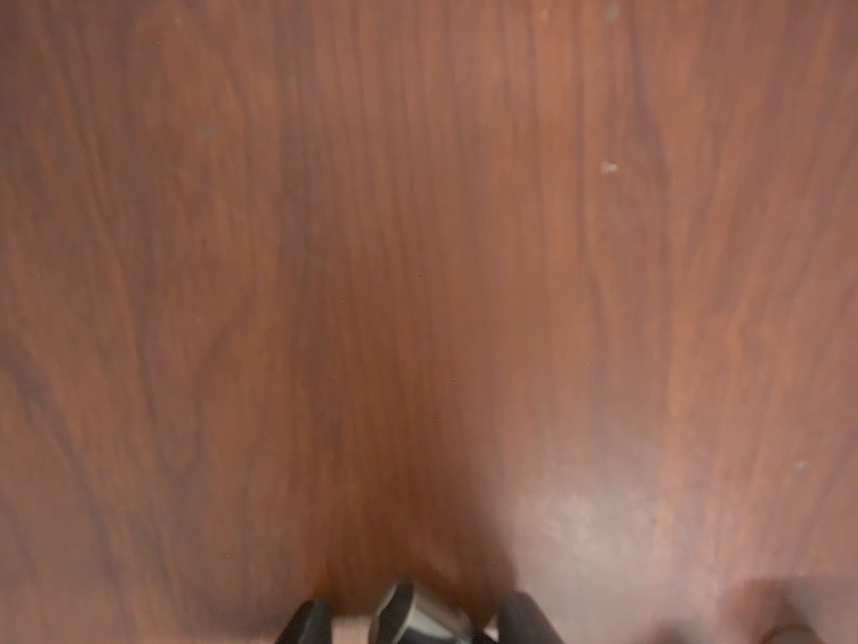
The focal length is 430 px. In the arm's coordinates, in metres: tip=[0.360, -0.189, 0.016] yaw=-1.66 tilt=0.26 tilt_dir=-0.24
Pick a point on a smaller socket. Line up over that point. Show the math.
Smaller socket: at (422, 636)
Spot straight below the gripper: (420, 609)
Gap right in the picture: about 0.000 m
Gap up in the picture: about 0.003 m
Picture right, in the arm's axes = (cos(yaw), sin(yaw)) = (cos(-1.66), sin(-1.66)) = (-0.089, -0.996)
Picture up, in the arm's axes = (-sin(yaw), cos(yaw)) = (0.996, -0.089)
Move = gap right * picture right + gap up * picture up = 0.000 * (-0.089, -0.996) + 0.003 * (0.996, -0.089) = (0.003, 0.000) m
New position = tip + move = (0.360, -0.189) + (0.003, 0.000) = (0.363, -0.189) m
Distance to move = sqrt(0.003^2 + 0.000^2) = 0.003 m
Lined up before the move (within 0.02 m)? 0.003 < 0.02, so yes
